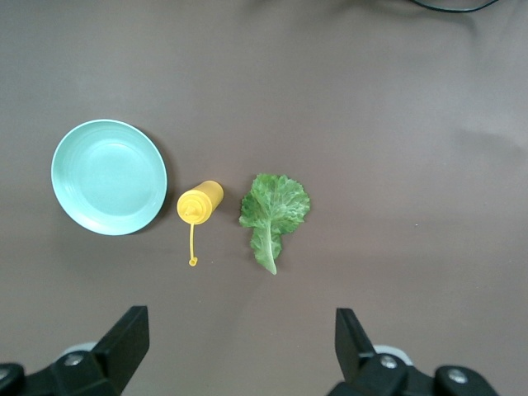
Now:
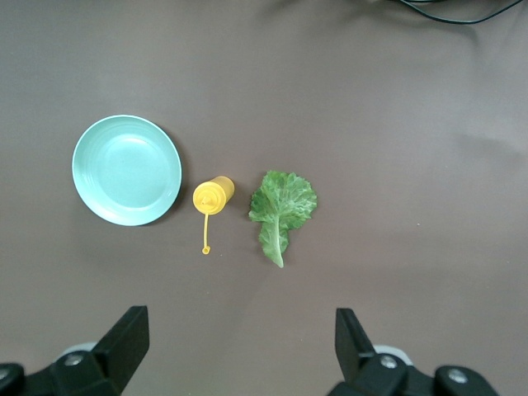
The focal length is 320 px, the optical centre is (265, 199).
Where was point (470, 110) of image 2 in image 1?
[468, 104]
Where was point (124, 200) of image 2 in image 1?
[108, 209]
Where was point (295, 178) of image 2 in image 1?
[287, 181]
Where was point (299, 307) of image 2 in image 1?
[294, 313]
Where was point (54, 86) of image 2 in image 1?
[27, 90]
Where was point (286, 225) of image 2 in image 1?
[279, 230]
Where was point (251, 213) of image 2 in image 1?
[241, 218]
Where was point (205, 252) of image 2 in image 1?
[191, 263]
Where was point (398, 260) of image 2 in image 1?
[395, 262]
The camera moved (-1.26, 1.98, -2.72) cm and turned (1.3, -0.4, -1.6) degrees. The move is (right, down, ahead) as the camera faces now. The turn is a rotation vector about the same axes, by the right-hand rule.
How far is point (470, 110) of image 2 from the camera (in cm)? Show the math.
In image 1: (468, 104)
Lens distortion: small
Without the rotation = (468, 104) rotated by (-1.3, 0.4, 1.6) degrees = (472, 117)
Disparity in y = 117 − 110 = 7 px, too small to triangulate
Estimated depth ≈ 56.9 cm
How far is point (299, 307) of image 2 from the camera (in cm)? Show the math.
In image 1: (294, 313)
Lens distortion: small
Without the rotation = (294, 313) rotated by (-1.3, 0.4, 1.6) degrees = (293, 322)
Disparity in y = 322 − 307 = 15 px
Pixels from centre = 322 − 199 = 123 px
Depth = (focal length × move down − pixels from centre × move ahead) / disparity = (320 × 1.98 − 123 × (-2.72)) / 15 = (633.6 − (-334.56)) / 15 = 968.16 / 15 = 64.5 cm
